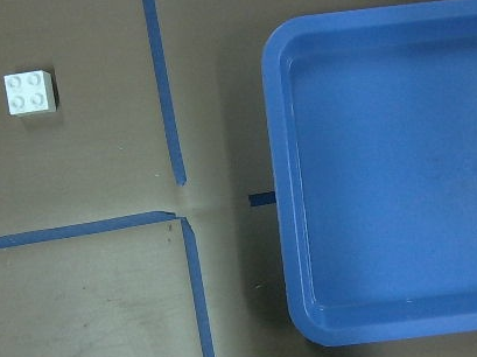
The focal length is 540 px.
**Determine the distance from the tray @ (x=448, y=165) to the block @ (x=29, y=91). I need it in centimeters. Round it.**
35

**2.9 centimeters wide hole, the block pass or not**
No

